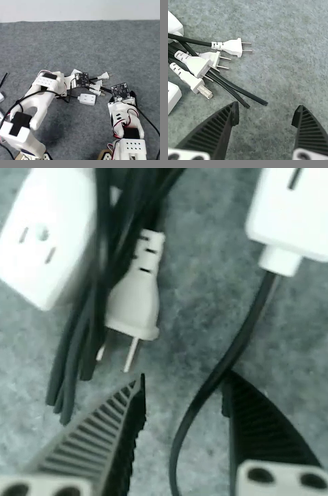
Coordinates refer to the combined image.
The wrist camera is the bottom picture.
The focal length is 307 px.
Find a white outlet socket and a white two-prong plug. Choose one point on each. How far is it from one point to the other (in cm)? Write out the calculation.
White outlet socket: at (37, 244), depth ≈ 11.1 cm
White two-prong plug: at (133, 301), depth ≈ 11.8 cm
Gap across the image ≈ 3.9 cm
Depth gap = 11.8 − 11.1 = 0.7 cm
Straight-line distance = √(gap across the image² + depth gap²) = √(3.9² + 0.7²) = 4.0 cm
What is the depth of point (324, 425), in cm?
12.2
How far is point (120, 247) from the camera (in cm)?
11.1
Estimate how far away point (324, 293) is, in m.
0.109
